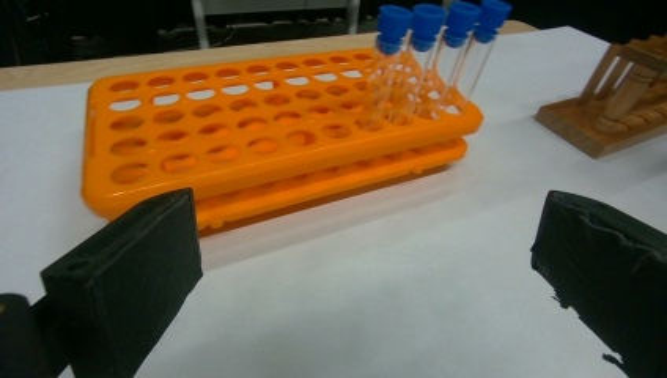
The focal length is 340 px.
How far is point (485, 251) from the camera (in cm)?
21.2
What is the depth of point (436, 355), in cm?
16.4
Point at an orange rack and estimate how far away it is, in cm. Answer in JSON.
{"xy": [239, 129], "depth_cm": 20.0}
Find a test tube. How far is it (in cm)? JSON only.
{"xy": [395, 19], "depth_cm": 16.4}
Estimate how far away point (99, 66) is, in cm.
37.3
